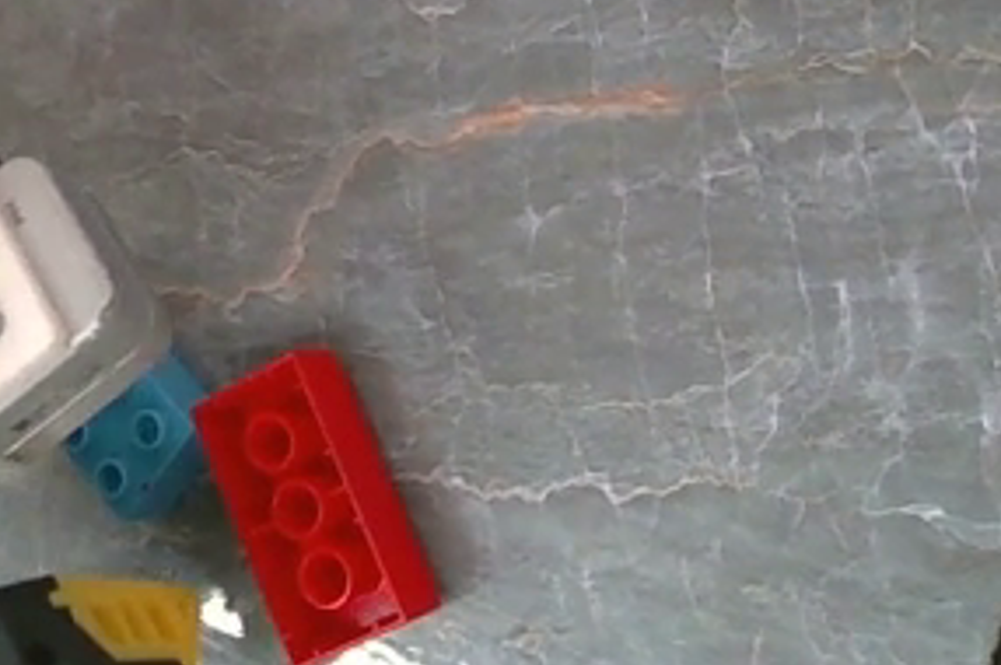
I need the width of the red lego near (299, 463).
Around 3.7 cm.

